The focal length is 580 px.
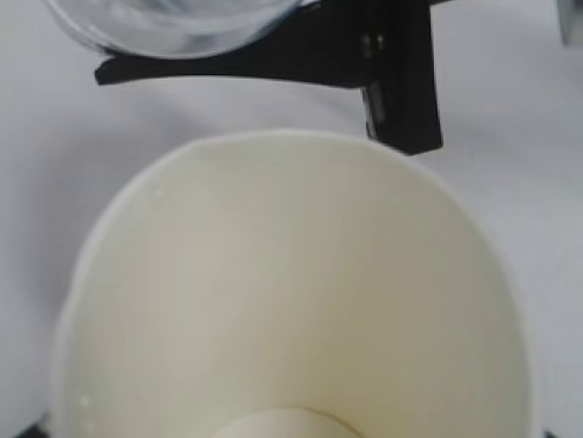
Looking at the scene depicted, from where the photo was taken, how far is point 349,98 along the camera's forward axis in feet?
1.128

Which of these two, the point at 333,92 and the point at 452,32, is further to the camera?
the point at 452,32

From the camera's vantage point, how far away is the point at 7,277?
9.41 inches

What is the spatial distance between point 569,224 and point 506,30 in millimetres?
188

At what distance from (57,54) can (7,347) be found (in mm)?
208

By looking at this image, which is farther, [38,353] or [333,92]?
[333,92]

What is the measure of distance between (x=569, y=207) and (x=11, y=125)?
0.286 meters

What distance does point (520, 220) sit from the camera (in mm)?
280

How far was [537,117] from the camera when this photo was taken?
34.1 cm

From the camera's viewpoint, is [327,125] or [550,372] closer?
[550,372]

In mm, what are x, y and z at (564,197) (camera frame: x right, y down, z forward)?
(135, -11, 294)

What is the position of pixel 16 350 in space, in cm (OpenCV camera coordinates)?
(-10.1, 4.8, 21.6)

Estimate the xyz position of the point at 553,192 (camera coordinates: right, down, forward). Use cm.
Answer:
(13.1, -1.3, 29.6)

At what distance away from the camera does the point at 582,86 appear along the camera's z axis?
367 millimetres

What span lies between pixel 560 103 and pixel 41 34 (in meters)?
0.324

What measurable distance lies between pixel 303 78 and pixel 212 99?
14.9 cm

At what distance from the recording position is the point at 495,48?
1.292 feet

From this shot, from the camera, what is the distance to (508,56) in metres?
0.387

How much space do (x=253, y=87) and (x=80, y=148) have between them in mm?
106

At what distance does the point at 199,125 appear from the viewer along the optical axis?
0.317 metres

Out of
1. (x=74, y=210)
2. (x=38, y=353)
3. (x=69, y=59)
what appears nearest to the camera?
(x=38, y=353)

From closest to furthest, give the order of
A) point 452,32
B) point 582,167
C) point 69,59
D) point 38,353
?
point 38,353
point 582,167
point 69,59
point 452,32

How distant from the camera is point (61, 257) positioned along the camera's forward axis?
248mm
